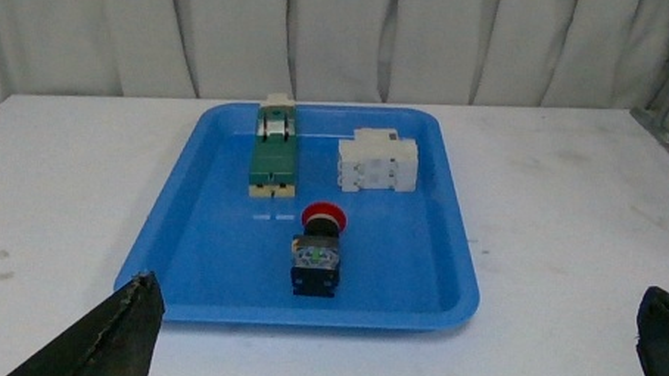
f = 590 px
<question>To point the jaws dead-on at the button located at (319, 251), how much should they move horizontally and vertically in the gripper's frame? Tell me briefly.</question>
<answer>Shift 0.9 in to the left and 8.8 in down.</answer>
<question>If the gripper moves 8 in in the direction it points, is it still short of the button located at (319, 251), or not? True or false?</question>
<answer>true</answer>
